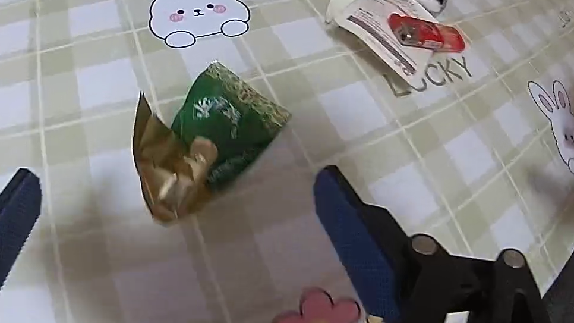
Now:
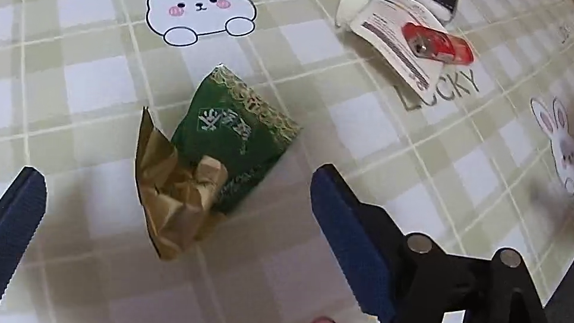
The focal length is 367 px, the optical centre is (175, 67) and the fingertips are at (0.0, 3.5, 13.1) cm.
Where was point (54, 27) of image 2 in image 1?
[66, 37]
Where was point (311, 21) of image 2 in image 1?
[302, 19]
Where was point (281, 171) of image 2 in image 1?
[273, 153]
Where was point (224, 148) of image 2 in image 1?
[217, 131]
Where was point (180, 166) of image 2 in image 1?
[177, 150]
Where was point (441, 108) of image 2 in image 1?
[432, 93]
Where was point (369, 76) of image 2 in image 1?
[358, 67]
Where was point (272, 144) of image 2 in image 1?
[263, 130]
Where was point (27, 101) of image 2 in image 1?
[42, 101]
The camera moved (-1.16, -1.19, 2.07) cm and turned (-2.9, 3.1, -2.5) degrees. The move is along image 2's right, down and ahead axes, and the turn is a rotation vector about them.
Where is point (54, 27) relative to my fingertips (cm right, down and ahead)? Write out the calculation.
Match in image 1: (66, 37)
Lens distortion: small
Without the rotation = (66, 37) rotated by (2.9, -3.1, 2.5) degrees = (45, 12)
Shift in y = 12 - 27 = -15 px
Pixels from centre = 12 - 67 = -55 px
Depth = (focal length · move down - pixels from centre · move ahead) / shift = (367 · (-1.19) - (-55) · 2.07) / (-15) = (-436.73 - (-113.85)) / (-15) = -322.88 / (-15) = 21.5 cm
Right of the camera ≈ -7.4 cm
Down from the camera ≈ -2.5 cm
Offset = (right, down, depth) - fingertips = (-7.4, -2.5, 21.5) - (0.0, 3.5, 13.1) = (-7.4, -6.0, 8.4) cm
Would closing now pinch that exact spot? no
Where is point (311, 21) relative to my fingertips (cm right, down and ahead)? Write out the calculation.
Match in image 1: (302, 19)
Lens distortion: small
Without the rotation = (302, 19) rotated by (2.9, -3.1, 2.5) degrees = (283, 6)
Shift in x = 283 - 311 = -28 px
Pixels from centre = 283 - 175 = 108 px
Depth = (focal length · move right - pixels from centre · move ahead) / shift = (367 · (-1.16) - 108 · 2.07) / (-28) = (-425.72 - 223.56) / (-28) = -649.28 / (-28) = 23.2 cm
Right of the camera ≈ 9.1 cm
Down from the camera ≈ -3.1 cm
Offset = (right, down, depth) - fingertips = (9.1, -3.1, 23.2) - (0.0, 3.5, 13.1) = (9.1, -6.6, 10.1) cm
Would closing now pinch that exact spot? no
